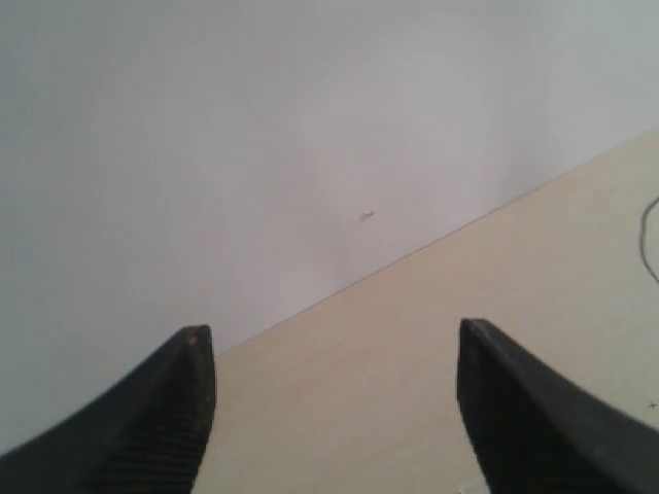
i need the depth for point (211, 44)
Answer in a sentence.
Answer: The distance from the camera to point (211, 44) is 582 millimetres.
what is distance of point (350, 35) to the camera
Answer in a sentence.
Answer: Point (350, 35) is at a depth of 626 millimetres.
the depth at point (494, 160)? Answer in a sentence.
Answer: The depth of point (494, 160) is 809 millimetres.
Distance of point (338, 344) from the lens? Answer in a sentence.
Answer: Judging by eye, point (338, 344) is 788 millimetres from the camera.
What is the distance between the camera and point (423, 302)? Answer in a sentence.
Answer: The distance between the camera and point (423, 302) comes out to 785 millimetres.
distance camera point (358, 250)
Answer in a sentence.
Answer: Relative to the camera, point (358, 250) sits at a depth of 827 millimetres.
So how far away from us is point (593, 344) in this picture? Answer in a sentence.
Answer: Seen from the camera, point (593, 344) lies at a depth of 642 millimetres.
Point (358, 250) from point (338, 344), distance? Answer in a sentence.
Answer: The 3D distance between point (358, 250) and point (338, 344) comes to 153 millimetres.
